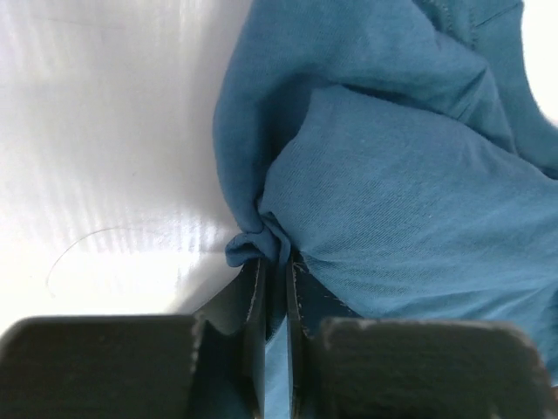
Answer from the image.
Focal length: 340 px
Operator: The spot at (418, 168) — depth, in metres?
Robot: 0.116 metres
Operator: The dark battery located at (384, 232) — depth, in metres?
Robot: dark battery not found
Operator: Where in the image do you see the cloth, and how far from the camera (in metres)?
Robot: (261, 240), 0.126 metres
